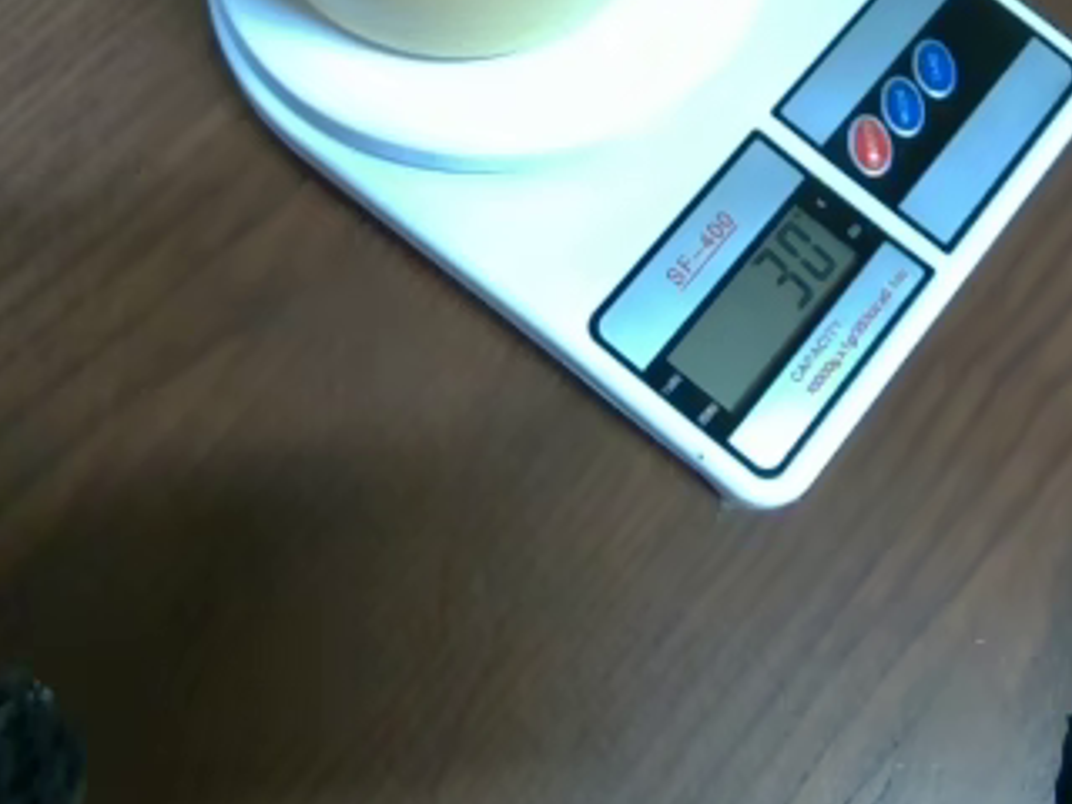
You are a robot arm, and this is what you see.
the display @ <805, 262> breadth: 0.8 in
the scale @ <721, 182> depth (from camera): 10.2 in
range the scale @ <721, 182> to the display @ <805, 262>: 1.1 in
